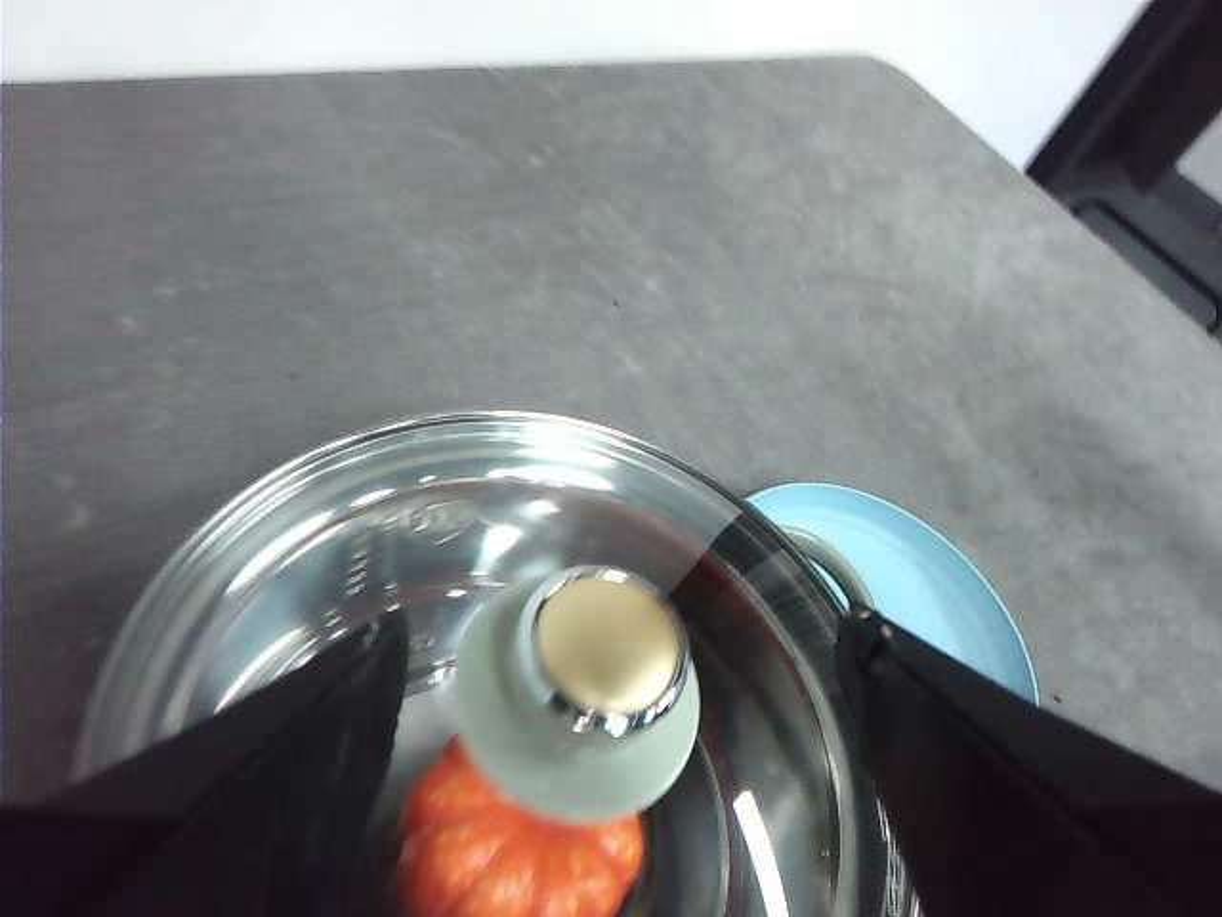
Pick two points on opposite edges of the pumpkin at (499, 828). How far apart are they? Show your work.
True size ≈ 7.8 cm
Edges: (401, 828), (640, 828)
Size in pixels = 640 − 401 = 239 px
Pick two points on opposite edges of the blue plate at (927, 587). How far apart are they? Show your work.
True size ≈ 16.6 cm
Edges: (803, 483), (1034, 677)
Size in pixels = √((1034 − 803)² + (677 − 483)²) = 302 px
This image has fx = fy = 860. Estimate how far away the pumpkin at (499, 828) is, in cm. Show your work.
Depth = focal length × true size ÷ size in pixels = 860 × 7.8 ÷ 239 = 28.1 cm
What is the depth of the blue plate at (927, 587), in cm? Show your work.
Depth = focal length × true size ÷ size in pixels = 860 × 16.6 ÷ 302 = 47.3 cm
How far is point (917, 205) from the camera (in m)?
0.83
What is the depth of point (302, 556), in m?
0.29
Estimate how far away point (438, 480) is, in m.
0.32
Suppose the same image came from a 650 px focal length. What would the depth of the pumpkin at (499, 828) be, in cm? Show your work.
Depth = focal length × true size ÷ size in pixels = 650 × 7.8 ÷ 239 = 21.2 cm
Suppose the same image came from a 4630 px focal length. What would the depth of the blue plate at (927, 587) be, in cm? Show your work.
Depth = focal length × true size ÷ size in pixels = 4630 × 16.6 ÷ 302 = 254.5 cm
